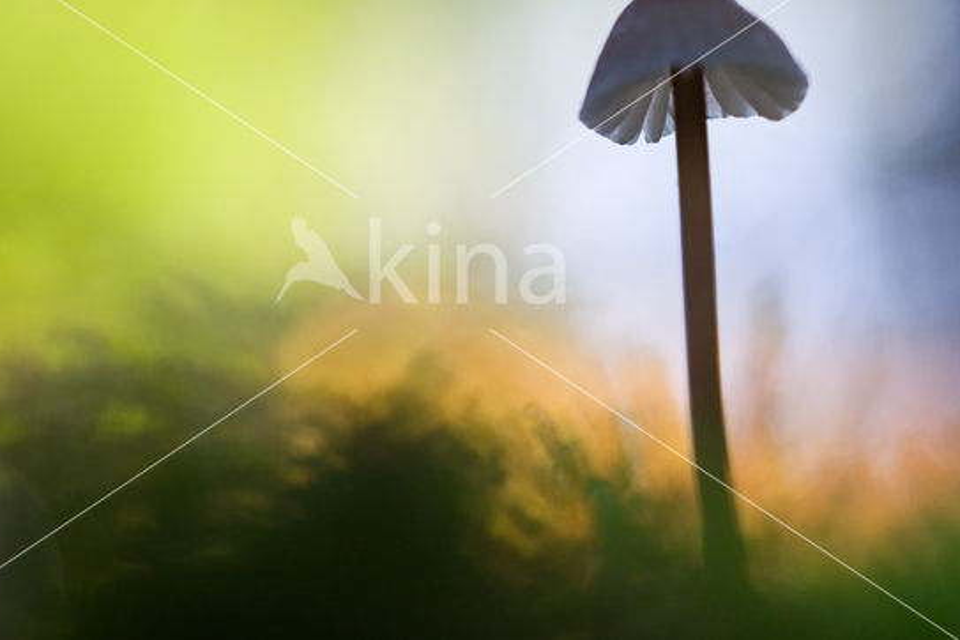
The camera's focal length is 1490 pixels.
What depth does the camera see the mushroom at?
around 0.150 metres
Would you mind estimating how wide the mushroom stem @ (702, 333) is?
around 0.003 metres
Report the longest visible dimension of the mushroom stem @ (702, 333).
around 0.050 metres
